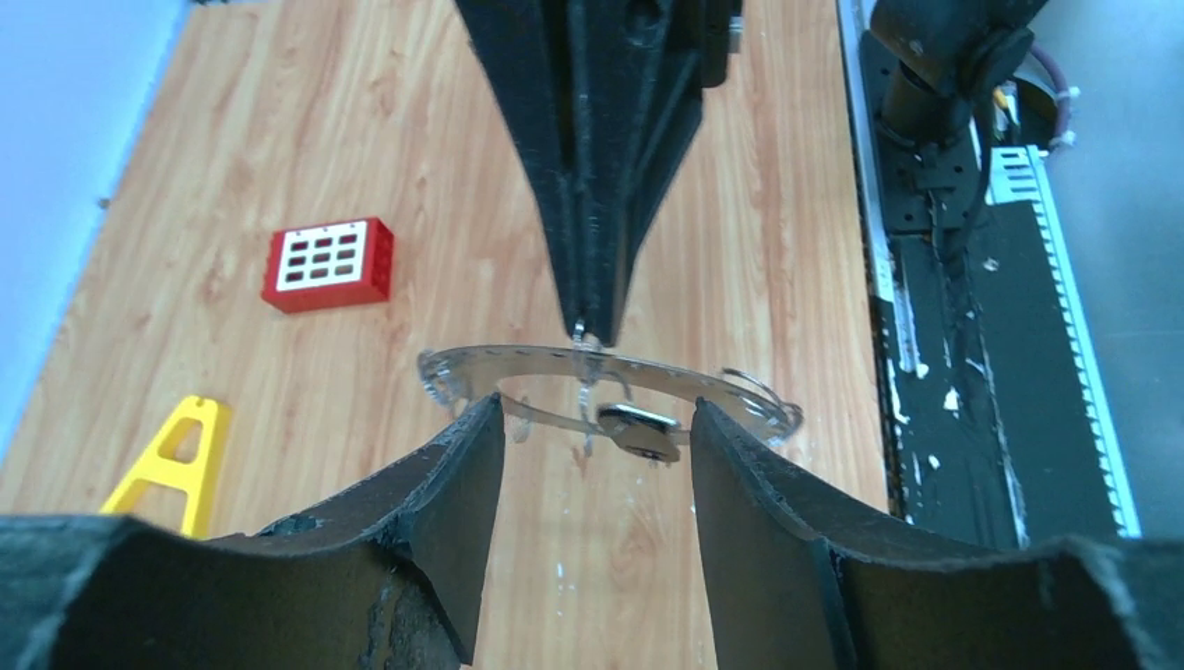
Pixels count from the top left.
Rotating the image by a full turn, which half holds the yellow block at (158, 468), left or right?
Answer:
left
Which side edge of the image is the yellow block at (158, 468) not close to, right or left?
Answer:
right
Compared with the left side of the image, does the right side show more or less of the red block at (331, 261)?
Answer:
less
In top-left-origin pixel coordinates, is the y of the yellow block at (158, 468) minus the y of the red block at (331, 261) positive or negative?
Answer:
positive
